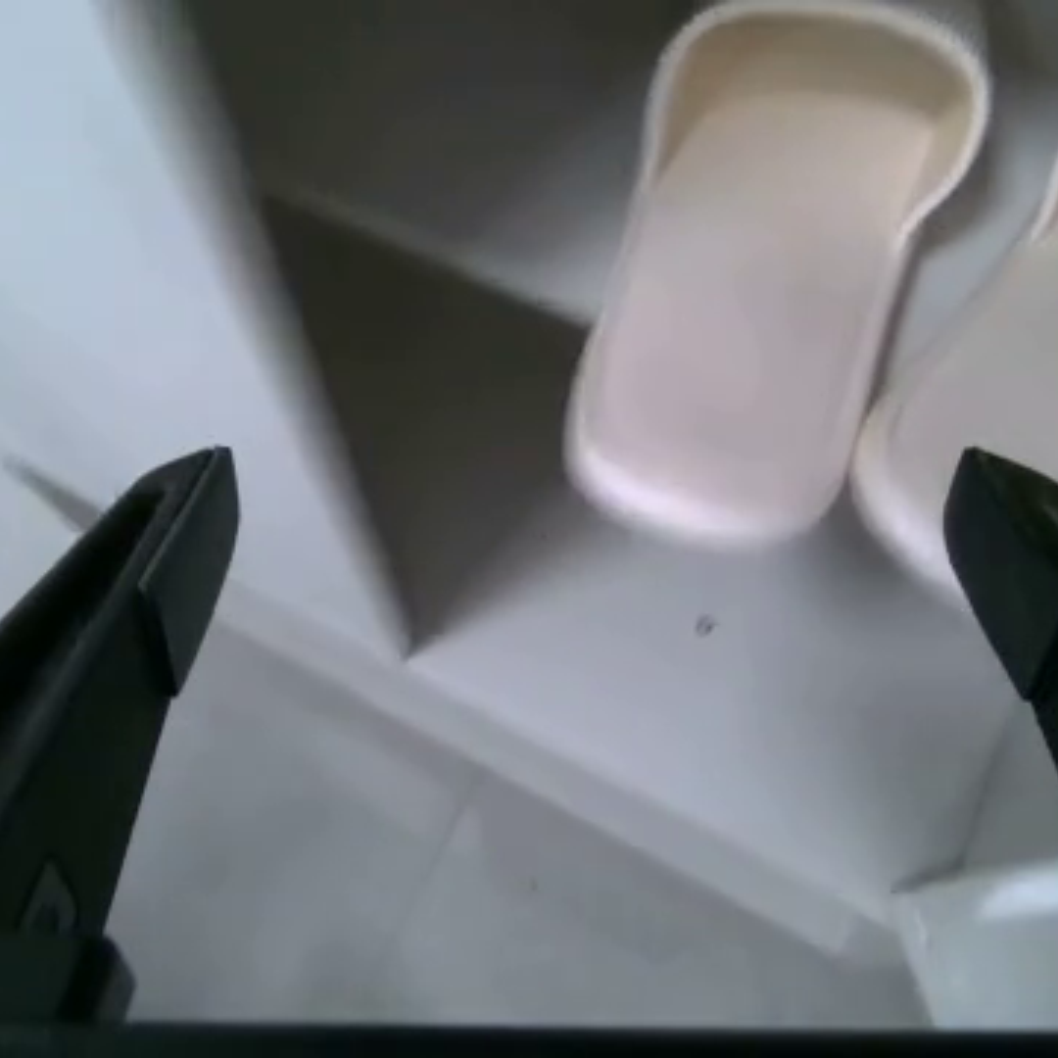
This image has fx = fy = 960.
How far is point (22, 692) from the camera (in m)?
0.085
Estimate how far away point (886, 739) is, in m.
0.454
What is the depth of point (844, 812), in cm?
44.6
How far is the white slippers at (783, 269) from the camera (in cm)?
27.9
